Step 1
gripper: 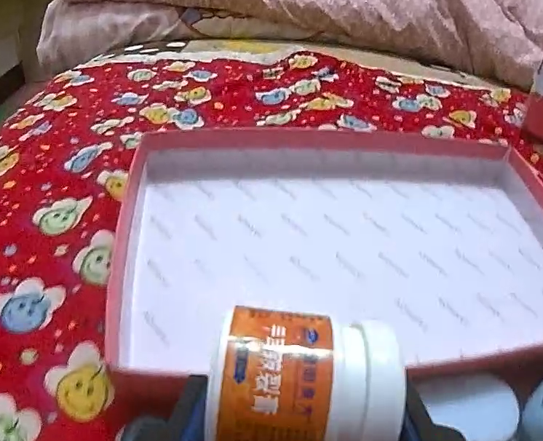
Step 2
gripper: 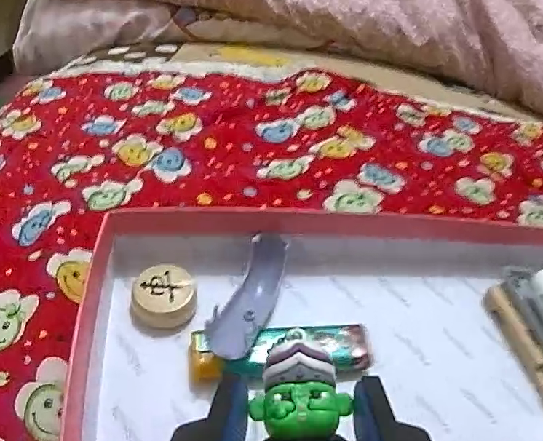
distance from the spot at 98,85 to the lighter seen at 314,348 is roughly 0.408 meters
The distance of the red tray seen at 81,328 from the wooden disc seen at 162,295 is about 0.045 meters.
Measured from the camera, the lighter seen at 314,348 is 0.123 meters away.
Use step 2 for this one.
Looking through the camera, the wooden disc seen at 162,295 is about 0.195 meters away.
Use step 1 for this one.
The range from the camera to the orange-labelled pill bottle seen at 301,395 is 0.086 meters.
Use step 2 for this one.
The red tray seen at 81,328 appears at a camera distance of 0.158 meters.
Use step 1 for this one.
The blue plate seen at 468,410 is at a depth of 0.177 meters.
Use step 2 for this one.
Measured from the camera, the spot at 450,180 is 0.353 meters away.
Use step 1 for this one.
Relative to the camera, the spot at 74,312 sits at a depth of 0.213 meters.
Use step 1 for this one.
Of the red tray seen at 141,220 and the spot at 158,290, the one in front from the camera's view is the spot at 158,290.
